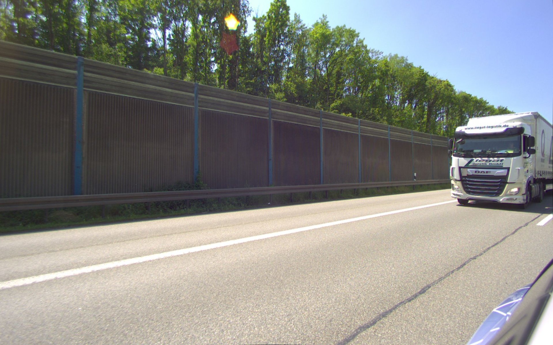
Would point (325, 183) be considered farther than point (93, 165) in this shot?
Yes

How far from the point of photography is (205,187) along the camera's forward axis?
11.9 metres

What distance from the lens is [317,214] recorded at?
9.51 metres

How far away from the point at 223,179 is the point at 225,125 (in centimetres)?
232

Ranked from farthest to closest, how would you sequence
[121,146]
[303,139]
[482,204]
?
1. [303,139]
2. [482,204]
3. [121,146]

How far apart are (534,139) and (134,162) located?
16065 mm

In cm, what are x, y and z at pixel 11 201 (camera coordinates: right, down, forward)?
(-645, 78, 705)

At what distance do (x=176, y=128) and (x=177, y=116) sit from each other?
47 cm

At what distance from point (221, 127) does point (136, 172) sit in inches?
156

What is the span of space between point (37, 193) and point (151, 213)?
3206 mm

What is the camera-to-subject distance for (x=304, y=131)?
16003mm

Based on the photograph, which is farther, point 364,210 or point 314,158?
point 314,158

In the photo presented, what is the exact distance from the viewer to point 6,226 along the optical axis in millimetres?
7115

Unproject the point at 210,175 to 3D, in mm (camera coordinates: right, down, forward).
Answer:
(-2641, 247, 12100)

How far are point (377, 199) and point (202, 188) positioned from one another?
878 cm

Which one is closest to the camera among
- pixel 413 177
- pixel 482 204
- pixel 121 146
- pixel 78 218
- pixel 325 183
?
pixel 78 218

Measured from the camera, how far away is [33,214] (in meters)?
7.73

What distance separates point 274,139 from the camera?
14505 mm

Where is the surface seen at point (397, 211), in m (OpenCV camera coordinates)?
(4.48, 1.47, 10.25)

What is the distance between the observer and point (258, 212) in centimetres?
986

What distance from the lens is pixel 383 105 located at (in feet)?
212

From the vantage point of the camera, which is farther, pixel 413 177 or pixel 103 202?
pixel 413 177

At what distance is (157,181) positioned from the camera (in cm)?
1073
